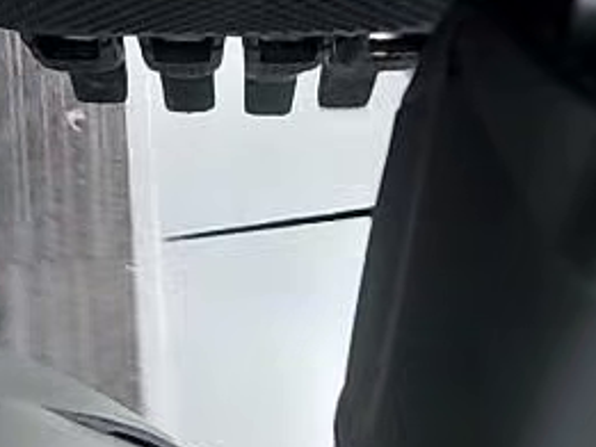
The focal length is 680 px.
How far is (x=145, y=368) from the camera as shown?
610mm

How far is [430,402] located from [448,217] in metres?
0.014

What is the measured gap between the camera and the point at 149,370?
595 millimetres

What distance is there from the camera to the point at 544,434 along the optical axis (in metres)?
0.043

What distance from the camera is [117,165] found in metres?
0.612

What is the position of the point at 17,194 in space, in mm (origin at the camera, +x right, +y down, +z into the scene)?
(-243, -25, 572)

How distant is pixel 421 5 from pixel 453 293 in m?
0.026

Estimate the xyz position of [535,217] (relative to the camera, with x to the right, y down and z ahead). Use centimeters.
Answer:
(1.4, 0.0, 4.2)

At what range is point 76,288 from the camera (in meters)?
0.591

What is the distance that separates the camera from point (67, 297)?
0.588 m

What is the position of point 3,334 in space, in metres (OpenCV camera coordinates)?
(-0.251, 0.095, 0.563)

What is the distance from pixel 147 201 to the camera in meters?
0.579

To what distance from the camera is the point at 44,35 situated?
89 millimetres

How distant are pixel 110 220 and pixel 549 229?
595 mm

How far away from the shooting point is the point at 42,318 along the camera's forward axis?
57.7cm

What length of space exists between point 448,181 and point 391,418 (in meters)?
0.020
